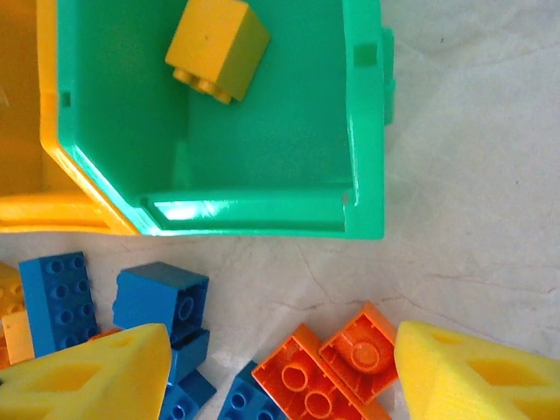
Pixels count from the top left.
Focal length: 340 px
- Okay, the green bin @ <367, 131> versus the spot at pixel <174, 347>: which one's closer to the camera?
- the green bin @ <367, 131>
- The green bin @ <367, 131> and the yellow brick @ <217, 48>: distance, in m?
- 0.095 m
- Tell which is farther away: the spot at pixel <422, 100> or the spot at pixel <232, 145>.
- the spot at pixel <232, 145>
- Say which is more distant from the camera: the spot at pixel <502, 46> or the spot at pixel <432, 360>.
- the spot at pixel <502, 46>
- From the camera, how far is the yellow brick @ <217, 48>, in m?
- 0.159 m
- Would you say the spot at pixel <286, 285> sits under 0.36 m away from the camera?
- yes
